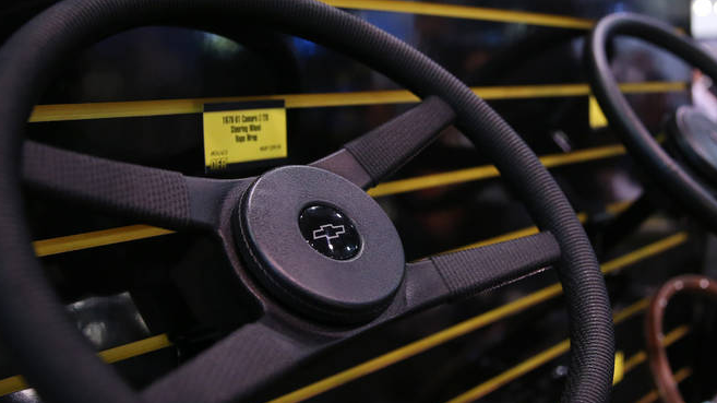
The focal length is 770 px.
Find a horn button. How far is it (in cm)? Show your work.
Location: (320, 244)
Opposite edges: (247, 190), (392, 296)
Size in pixels = √((392 - 247)² + (296 - 190)²) = 180 px
Real size ≈ 10.1 cm
Depth = focal length · real size / size in pixels = 770 · 10.1 / 180 = 43.2 cm
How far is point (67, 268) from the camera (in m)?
0.530
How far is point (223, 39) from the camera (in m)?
0.590
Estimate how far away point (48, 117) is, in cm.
51.4
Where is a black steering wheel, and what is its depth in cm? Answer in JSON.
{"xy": [265, 269], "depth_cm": 40.4}
